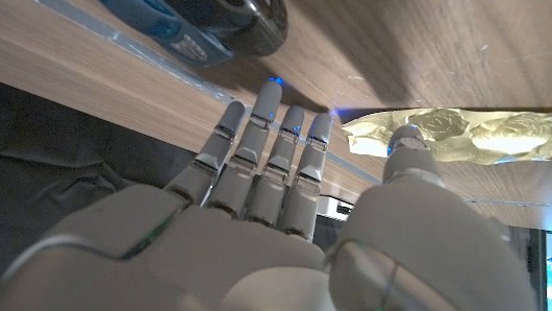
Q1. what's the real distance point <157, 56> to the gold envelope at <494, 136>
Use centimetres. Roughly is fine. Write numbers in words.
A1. Twenty-two centimetres

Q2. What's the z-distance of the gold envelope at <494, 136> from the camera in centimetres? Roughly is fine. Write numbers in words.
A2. Fourteen centimetres

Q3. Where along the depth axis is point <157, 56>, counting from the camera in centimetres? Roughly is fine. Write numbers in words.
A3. Sixteen centimetres

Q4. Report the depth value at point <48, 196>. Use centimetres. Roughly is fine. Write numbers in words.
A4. Thirty-two centimetres

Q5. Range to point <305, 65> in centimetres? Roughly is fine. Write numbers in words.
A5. Thirteen centimetres

